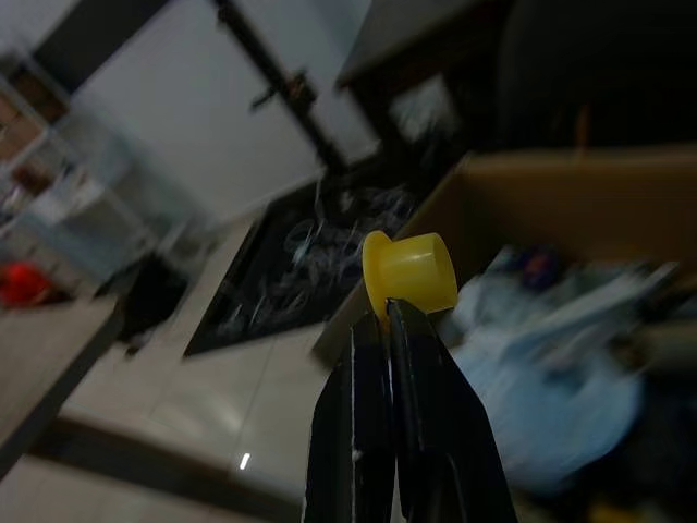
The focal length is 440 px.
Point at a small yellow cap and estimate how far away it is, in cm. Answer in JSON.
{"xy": [411, 270], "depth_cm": 12.0}
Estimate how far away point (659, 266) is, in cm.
43.3
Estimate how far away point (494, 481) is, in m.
0.066
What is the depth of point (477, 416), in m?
0.076
